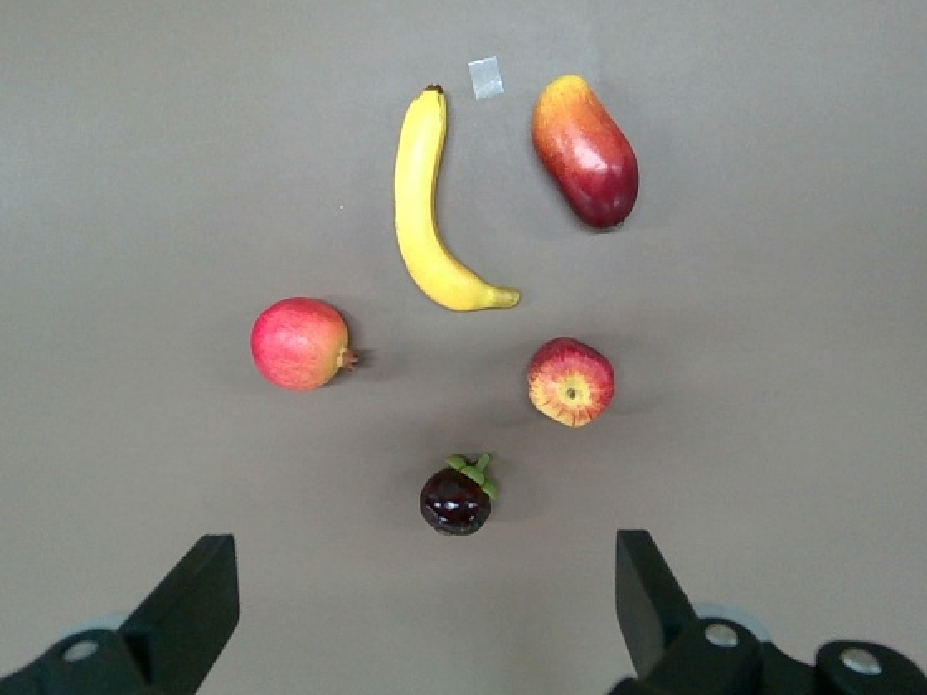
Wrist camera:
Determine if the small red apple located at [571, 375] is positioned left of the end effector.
no

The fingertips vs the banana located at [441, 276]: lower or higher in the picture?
lower

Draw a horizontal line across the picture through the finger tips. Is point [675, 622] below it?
yes

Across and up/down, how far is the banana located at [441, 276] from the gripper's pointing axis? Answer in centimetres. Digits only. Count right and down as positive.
-1.4, -5.3

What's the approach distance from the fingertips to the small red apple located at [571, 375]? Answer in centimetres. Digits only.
34.2

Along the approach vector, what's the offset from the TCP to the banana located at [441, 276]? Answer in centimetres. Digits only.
37.2

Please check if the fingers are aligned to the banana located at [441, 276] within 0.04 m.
no

